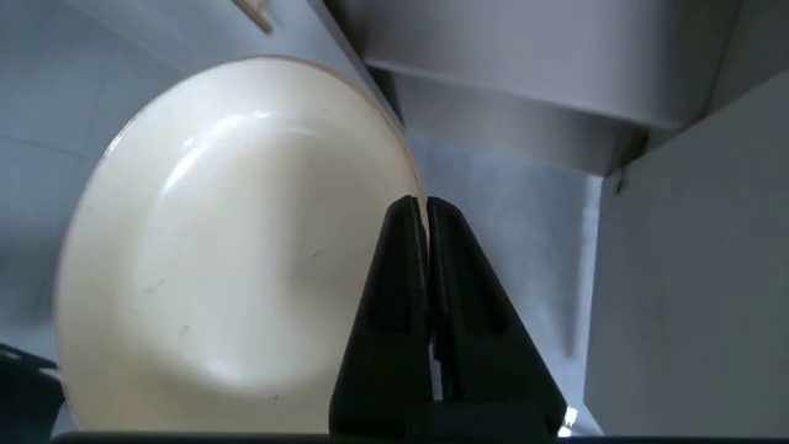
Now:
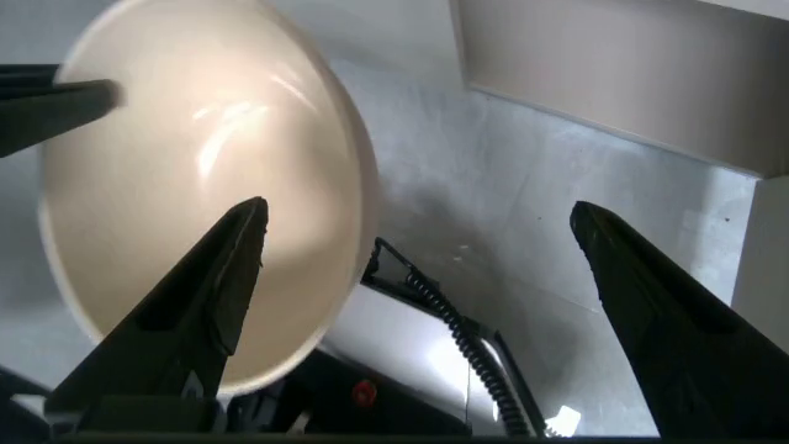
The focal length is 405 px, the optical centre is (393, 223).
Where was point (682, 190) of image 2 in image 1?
[568, 192]
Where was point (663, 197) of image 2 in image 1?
[557, 198]
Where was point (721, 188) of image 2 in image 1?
[594, 190]
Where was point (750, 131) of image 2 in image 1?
[589, 149]
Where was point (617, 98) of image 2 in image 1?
[505, 133]
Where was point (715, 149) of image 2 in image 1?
[570, 163]
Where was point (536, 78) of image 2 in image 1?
[451, 123]
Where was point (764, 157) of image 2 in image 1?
[600, 166]
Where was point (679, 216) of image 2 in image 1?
[569, 210]
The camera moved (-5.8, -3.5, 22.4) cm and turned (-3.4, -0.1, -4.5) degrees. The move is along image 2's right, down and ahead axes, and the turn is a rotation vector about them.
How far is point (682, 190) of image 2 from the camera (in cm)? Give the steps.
Same point in image 1: (568, 192)
Lens distortion: small
With the camera's turn undone = (568, 192) rotated by (3.4, 0.1, 4.5) degrees = (573, 182)
Parallax in x = 573 - 682 = -109 px
Pixels from centre = 573 - 393 = 180 px
Depth = (focal length * move right - pixels from centre * move ahead) / parallax = (405 * (-5.8) - 180 * 22.4) / (-109) = (-2349 - 4032) / (-109) = -6381 / (-109) = 58.5 cm
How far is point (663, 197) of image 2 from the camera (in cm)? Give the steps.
Same point in image 1: (557, 198)
Lens distortion: small
With the camera's turn undone = (557, 198) rotated by (3.4, 0.1, 4.5) degrees = (561, 187)
Parallax in x = 561 - 663 = -102 px
Pixels from centre = 561 - 393 = 168 px
Depth = (focal length * move right - pixels from centre * move ahead) / parallax = (405 * (-5.8) - 168 * 22.4) / (-102) = (-2349 - 3763.2) / (-102) = -6112.2 / (-102) = 59.9 cm
